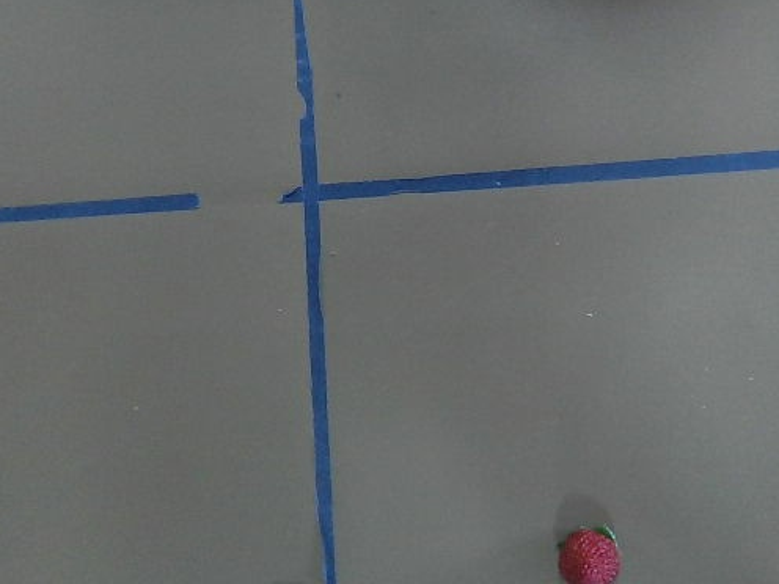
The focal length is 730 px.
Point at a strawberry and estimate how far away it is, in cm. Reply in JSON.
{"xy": [588, 553], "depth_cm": 37.6}
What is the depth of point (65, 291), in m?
0.456
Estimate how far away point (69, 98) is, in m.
0.460
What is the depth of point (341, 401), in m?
0.426
